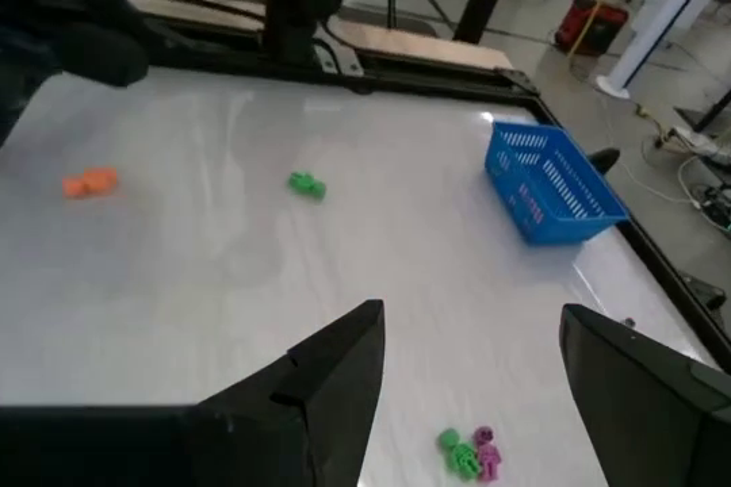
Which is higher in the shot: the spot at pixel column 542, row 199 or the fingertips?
the spot at pixel column 542, row 199

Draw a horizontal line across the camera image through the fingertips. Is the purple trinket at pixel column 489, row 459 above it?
no

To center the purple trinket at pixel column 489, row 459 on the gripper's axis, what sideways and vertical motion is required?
2.8 cm right and 18.4 cm down

